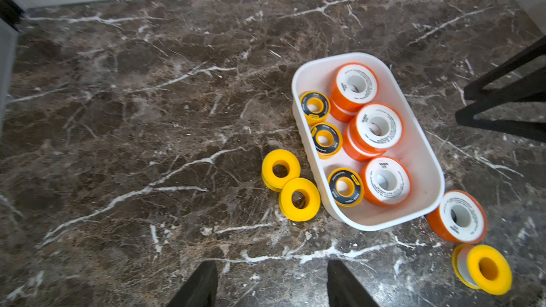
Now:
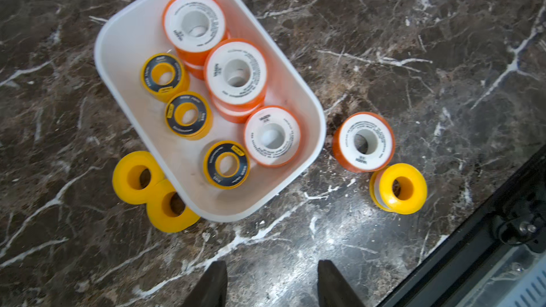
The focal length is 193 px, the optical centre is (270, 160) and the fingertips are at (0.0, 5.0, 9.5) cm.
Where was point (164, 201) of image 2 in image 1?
[292, 194]
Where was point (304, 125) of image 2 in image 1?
[416, 182]
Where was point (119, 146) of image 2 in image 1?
[264, 141]
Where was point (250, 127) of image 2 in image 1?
[370, 166]
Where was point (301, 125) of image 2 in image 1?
[411, 181]
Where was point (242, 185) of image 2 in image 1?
[351, 207]
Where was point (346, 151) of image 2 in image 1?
[443, 217]
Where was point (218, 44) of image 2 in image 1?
[369, 102]
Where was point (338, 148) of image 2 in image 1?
[436, 211]
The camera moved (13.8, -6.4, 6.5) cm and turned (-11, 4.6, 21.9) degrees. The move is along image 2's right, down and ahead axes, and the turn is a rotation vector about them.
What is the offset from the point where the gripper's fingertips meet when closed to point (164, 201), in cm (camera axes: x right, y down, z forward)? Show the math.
Match in image 1: (292, 194)
Lens distortion: small
Without the rotation = (292, 194) rotated by (11, -4.6, -21.9) degrees = (281, 150)
Parallax in x = 281 - 164 = 117 px
Pixels from centre = 281 - 270 = 11 px
Depth = (focal length * move right - pixels from centre * move ahead) / parallax = (193 * 13.8 - 11 * 6.5) / 117 = (2663.4 - 71.5) / 117 = 2591.9 / 117 = 22.2 cm
Right of the camera ≈ -12.3 cm
Down from the camera ≈ 4.5 cm
From the fingertips = (right, down, depth) - fingertips = (-12.3, 4.5, 22.2) - (0.0, 5.0, 9.5) = (-12.3, -0.5, 12.7) cm
If I closed now, would that point be between the fingertips? no
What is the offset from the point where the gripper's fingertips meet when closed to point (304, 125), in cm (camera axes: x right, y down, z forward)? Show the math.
Match in image 1: (416, 182)
Lens distortion: small
Without the rotation = (416, 182) rotated by (11, -4.6, -21.9) degrees = (387, 94)
Parallax in x = 387 - 304 = 83 px
Pixels from centre = 387 - 270 = 117 px
Depth = (focal length * move right - pixels from centre * move ahead) / parallax = (193 * 13.8 - 117 * 6.5) / 83 = (2663.4 - 760.5) / 83 = 1902.9 / 83 = 22.9 cm
Right of the camera ≈ 4.0 cm
Down from the camera ≈ -3.9 cm
From the fingertips = (right, down, depth) - fingertips = (4.0, -3.9, 22.9) - (0.0, 5.0, 9.5) = (4.0, -8.9, 13.4) cm
If I closed now, would that point be between the fingertips? no
